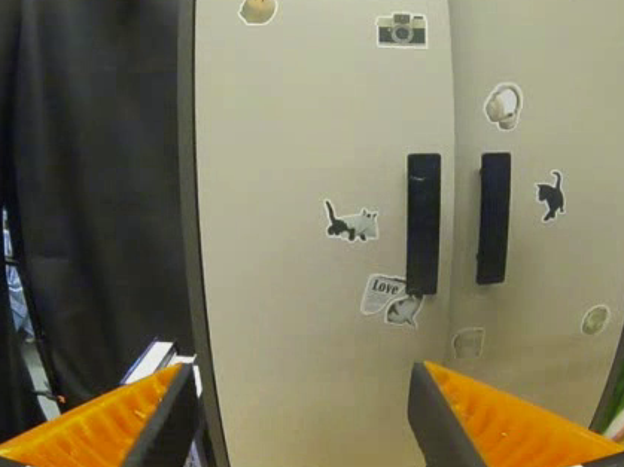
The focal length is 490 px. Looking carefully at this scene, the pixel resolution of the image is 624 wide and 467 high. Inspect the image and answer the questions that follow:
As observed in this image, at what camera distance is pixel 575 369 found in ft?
1.639

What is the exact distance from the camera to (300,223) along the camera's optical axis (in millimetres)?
445

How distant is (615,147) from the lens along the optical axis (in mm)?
434

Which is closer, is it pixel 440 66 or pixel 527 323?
pixel 440 66

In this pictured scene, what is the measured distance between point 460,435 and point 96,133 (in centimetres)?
84.3

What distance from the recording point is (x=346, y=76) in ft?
1.325

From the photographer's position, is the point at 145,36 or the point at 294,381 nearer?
the point at 294,381

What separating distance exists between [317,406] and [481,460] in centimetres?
44.0

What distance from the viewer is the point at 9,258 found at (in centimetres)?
78.8

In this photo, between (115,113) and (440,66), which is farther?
(115,113)

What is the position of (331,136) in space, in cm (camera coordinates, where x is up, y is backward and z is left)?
(9.9, -42.0, -1.8)

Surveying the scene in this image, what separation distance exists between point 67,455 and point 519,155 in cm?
45.9

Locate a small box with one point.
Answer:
(164,363)

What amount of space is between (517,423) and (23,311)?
3.124ft

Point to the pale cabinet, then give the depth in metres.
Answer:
(309, 140), 0.423 metres

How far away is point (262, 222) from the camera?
1.466ft

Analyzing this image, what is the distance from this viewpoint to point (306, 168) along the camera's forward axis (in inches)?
16.93

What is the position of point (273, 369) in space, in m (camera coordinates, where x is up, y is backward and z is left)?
(-0.167, -0.492, 0.040)

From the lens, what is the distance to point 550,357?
0.495 metres
